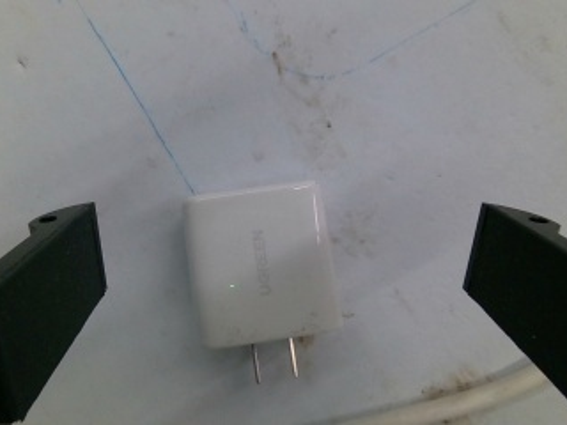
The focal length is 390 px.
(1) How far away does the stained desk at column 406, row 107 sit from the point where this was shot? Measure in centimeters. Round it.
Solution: 16 centimeters
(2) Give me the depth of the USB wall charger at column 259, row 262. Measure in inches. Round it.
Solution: 5 inches
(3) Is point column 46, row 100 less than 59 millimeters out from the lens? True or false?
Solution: False
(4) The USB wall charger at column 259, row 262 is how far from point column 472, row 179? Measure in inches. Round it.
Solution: 4 inches
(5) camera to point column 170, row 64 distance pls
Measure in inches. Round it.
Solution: 6 inches
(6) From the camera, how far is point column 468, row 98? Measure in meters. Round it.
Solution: 0.16 meters
